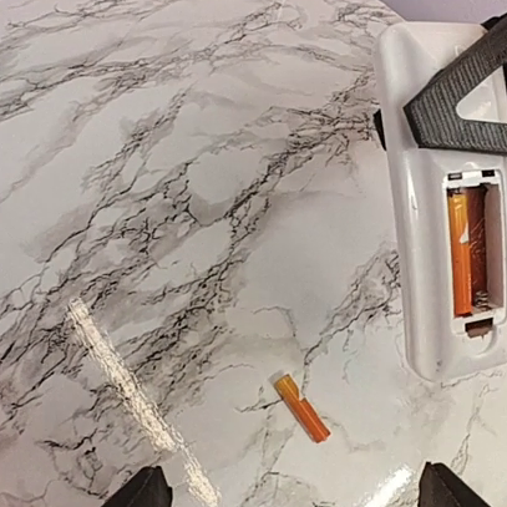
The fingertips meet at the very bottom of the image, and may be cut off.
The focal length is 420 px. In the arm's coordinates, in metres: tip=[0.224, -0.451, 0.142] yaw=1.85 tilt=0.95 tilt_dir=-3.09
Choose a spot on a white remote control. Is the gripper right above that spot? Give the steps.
White remote control: at (431, 213)
Spot straight below the gripper: (219, 483)
Gap right in the image ≈ 0.042 m
Gap up in the image ≈ 0.080 m
Image right, in the arm's axes = (cos(yaw), sin(yaw)) = (cos(1.85), sin(1.85)) = (-0.276, 0.961)
Image up, in the arm's axes = (-sin(yaw), cos(yaw)) = (-0.961, -0.276)
Move = gap right · image right + gap up · image up = 0.042 · (-0.276, 0.961) + 0.080 · (-0.961, -0.276) = (-0.088, 0.018) m
Target = tip + move = (0.224, -0.451) + (-0.088, 0.018) = (0.136, -0.433) m
Length of the move = √((-0.088)² + 0.018²) = 0.090 m
Lined up (within 0.02 m)? 0.090 ≥ 0.02, so no
